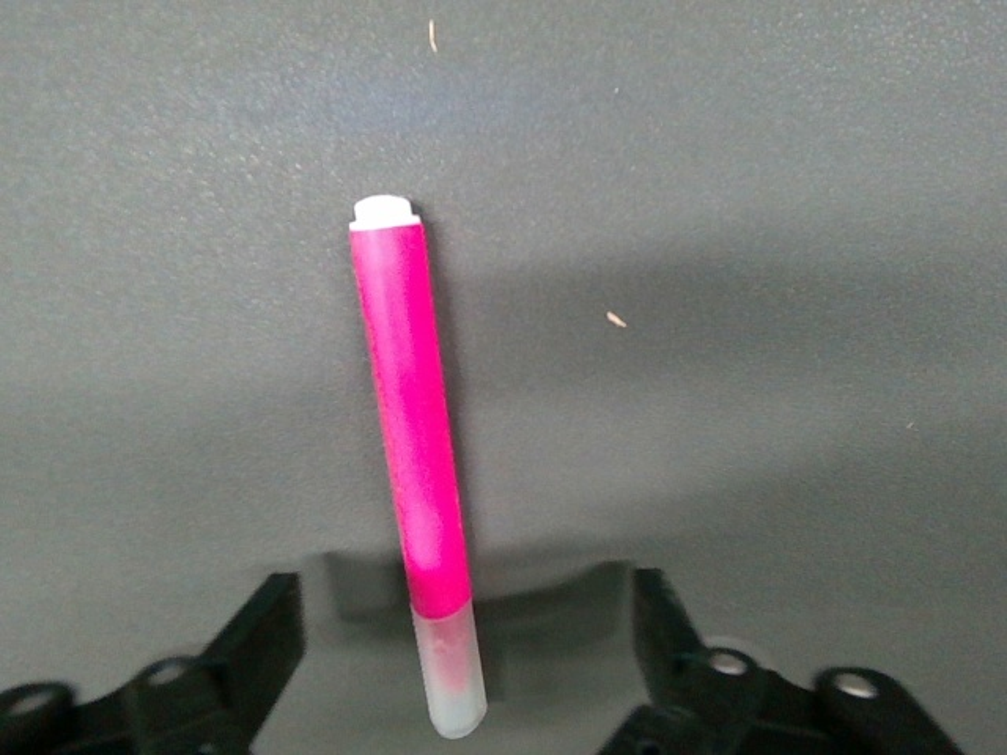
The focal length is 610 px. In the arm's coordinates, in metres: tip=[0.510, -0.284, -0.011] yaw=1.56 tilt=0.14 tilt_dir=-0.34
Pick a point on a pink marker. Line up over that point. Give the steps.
Pink marker: pixel (411, 456)
Going straight down, the gripper lands at: (470, 614)
Error right in the image ≈ -0.011 m
Error up in the image ≈ 0.050 m
Image right, in the arm's axes = (cos(yaw), sin(yaw)) = (cos(1.56), sin(1.56)) = (0.011, 1.000)
Image up, in the arm's axes = (-sin(yaw), cos(yaw)) = (-1.000, 0.011)
Move = error right × image right + error up × image up = -0.011 × (0.011, 1.000) + 0.050 × (-1.000, 0.011) = (-0.050, -0.010) m
New position = tip + move = (0.510, -0.284) + (-0.050, -0.010) = (0.460, -0.294) m
Length of the move = √((-0.050)² + (-0.010)²) = 0.051 m
Lined up before the move (within 0.02 m)? 0.051 ≥ 0.02, so no
